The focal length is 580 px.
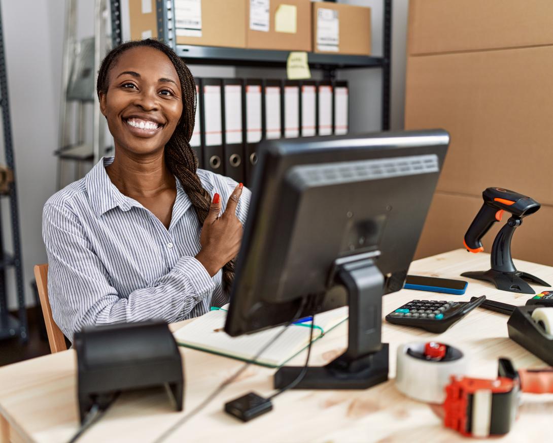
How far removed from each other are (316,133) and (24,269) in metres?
1.96

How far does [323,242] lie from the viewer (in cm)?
74

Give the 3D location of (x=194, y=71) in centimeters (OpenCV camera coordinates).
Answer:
(-42, -76, 294)

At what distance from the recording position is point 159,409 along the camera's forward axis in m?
0.77

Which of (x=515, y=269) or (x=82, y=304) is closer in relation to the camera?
(x=82, y=304)

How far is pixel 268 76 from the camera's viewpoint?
2537mm

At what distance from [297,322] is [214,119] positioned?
3.48 feet

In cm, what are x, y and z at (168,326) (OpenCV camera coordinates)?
(-15, 15, 80)

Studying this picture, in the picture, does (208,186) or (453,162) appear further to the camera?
(453,162)

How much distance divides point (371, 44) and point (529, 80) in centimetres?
83

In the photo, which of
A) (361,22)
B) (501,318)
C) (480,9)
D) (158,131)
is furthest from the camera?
(361,22)

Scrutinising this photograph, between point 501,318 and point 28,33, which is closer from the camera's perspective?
point 501,318

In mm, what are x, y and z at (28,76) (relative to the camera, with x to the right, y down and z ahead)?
(-1307, -760, 3035)

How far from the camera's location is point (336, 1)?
2.43 metres

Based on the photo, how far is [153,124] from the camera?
1362mm

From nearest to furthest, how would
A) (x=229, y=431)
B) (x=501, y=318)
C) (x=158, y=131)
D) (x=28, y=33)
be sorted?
(x=229, y=431) < (x=501, y=318) < (x=158, y=131) < (x=28, y=33)

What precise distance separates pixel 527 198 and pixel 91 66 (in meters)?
2.07

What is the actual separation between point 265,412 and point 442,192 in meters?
1.38

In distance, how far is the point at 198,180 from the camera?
1.44 meters

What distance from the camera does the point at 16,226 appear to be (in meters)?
2.71

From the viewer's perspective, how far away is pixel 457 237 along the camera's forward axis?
1940mm

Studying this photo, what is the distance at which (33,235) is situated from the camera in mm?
3172

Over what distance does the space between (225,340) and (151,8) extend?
1.16 metres
